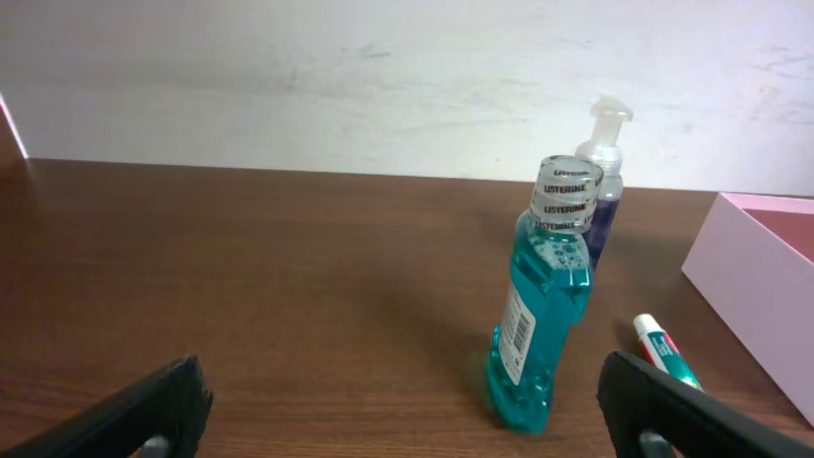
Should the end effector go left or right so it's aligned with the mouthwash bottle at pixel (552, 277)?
right
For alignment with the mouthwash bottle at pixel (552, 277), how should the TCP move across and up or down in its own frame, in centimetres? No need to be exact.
7 to the right / 4 down
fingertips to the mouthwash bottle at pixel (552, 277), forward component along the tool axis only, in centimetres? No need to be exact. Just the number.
10
